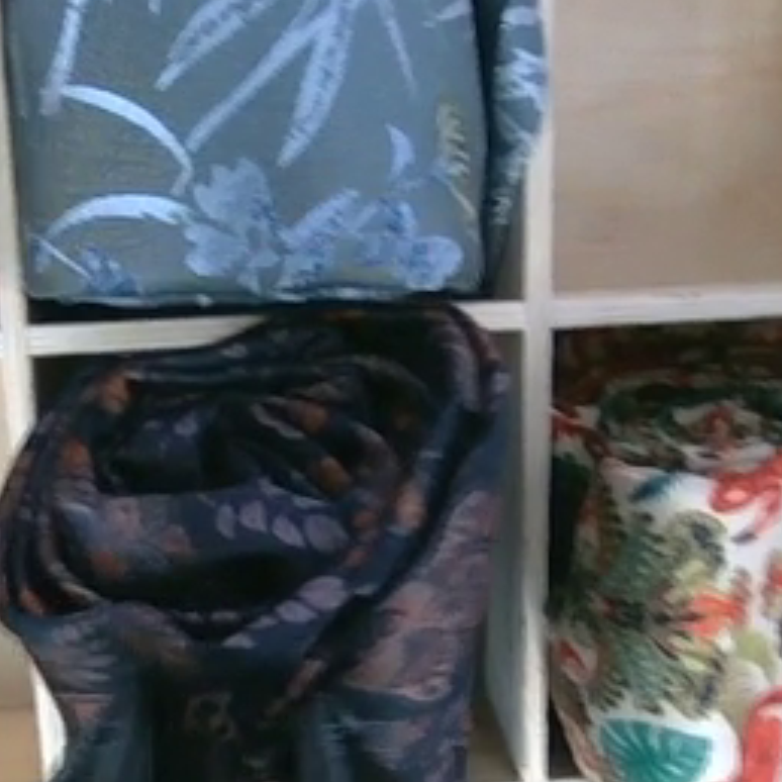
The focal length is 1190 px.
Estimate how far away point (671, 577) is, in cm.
15.2
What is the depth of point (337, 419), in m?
0.149
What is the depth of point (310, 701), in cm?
13.8
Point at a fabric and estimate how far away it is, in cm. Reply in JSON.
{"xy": [283, 65], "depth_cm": 13.8}
